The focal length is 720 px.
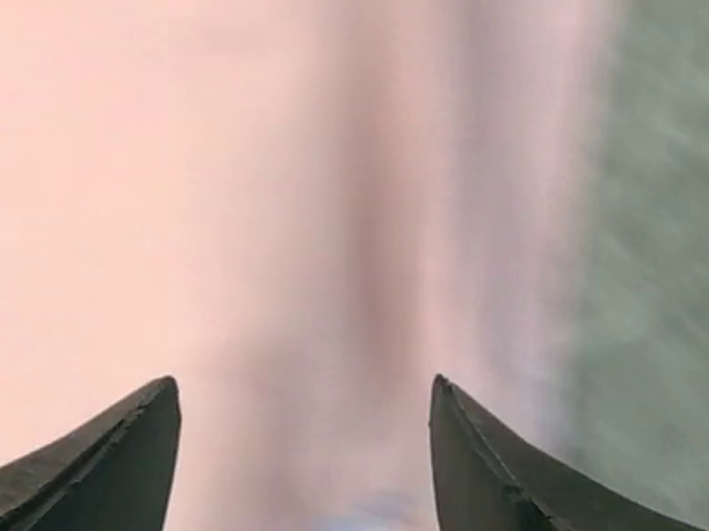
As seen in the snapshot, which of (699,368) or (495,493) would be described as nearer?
(495,493)

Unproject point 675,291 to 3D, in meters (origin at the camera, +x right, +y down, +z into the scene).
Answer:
(0.155, 0.013, 0.351)

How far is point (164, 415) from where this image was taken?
13.5 cm

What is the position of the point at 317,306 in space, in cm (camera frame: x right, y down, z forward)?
(-1.8, 2.0, 34.9)

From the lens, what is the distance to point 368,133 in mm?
339

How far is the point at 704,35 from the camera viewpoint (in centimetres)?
33.8

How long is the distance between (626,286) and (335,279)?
14.1 centimetres

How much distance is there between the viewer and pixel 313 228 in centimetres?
33.8

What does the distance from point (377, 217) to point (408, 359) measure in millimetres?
72

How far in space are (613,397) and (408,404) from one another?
102mm

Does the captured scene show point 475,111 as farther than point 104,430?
Yes

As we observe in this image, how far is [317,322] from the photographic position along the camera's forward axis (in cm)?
35.0

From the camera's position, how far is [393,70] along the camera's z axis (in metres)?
0.34

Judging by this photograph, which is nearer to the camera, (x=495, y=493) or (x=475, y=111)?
(x=495, y=493)

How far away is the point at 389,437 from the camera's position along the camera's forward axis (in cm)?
35.8

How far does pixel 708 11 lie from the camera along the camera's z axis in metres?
0.34

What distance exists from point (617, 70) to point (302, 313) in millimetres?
186

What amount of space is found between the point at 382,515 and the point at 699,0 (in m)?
0.29

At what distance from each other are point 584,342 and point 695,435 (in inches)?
2.98

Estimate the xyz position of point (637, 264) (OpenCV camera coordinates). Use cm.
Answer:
(13.6, 0.0, 35.0)

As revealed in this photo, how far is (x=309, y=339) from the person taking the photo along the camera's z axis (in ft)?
1.15
